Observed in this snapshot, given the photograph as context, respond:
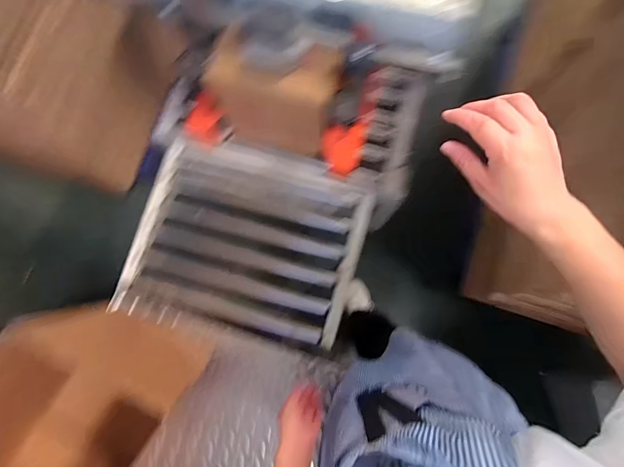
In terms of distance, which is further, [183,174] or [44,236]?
[44,236]

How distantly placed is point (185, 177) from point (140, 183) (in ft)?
1.422

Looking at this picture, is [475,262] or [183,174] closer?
[183,174]

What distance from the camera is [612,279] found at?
30.4 centimetres

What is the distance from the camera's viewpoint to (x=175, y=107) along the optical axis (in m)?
0.995

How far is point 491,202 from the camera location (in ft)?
1.087

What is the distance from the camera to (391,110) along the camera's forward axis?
95.6cm

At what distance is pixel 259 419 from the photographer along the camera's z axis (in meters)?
0.858

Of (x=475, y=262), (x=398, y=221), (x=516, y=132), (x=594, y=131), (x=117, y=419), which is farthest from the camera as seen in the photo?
(x=398, y=221)

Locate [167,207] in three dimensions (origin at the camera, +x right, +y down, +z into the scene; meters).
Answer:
(-0.421, -0.077, 1.004)

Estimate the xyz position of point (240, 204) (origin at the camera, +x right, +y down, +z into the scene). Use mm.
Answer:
(-219, -89, 1057)

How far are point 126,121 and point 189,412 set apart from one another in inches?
38.24

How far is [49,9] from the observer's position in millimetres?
881

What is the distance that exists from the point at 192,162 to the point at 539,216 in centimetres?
91.2

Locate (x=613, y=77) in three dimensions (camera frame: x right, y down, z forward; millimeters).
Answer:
(682, -353, 778)

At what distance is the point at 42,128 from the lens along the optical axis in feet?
3.298

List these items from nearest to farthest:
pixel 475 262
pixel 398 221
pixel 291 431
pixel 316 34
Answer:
pixel 291 431 < pixel 316 34 < pixel 475 262 < pixel 398 221

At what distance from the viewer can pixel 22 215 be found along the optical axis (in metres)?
1.788

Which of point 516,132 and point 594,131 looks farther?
point 594,131

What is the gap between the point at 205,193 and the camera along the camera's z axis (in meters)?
1.035

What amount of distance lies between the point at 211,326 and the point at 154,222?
1.129 ft

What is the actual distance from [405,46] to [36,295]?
153.2 centimetres

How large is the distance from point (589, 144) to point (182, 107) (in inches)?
41.64
